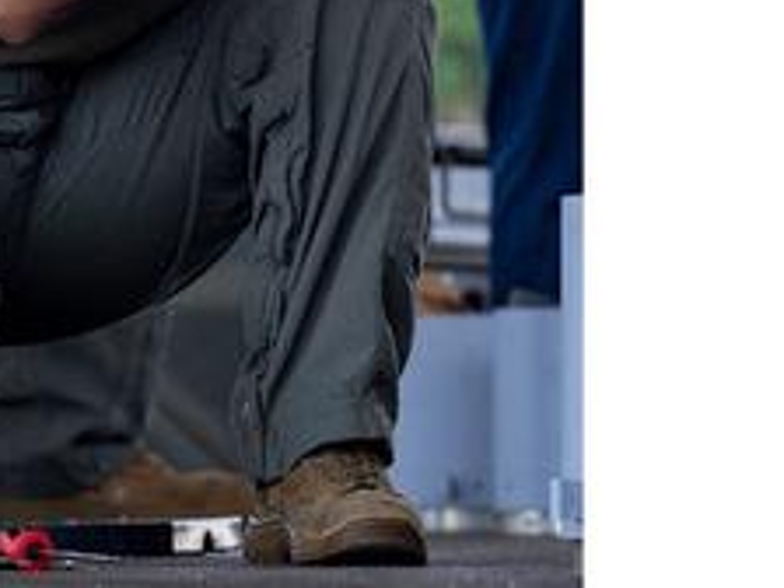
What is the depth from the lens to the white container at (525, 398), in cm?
738.6
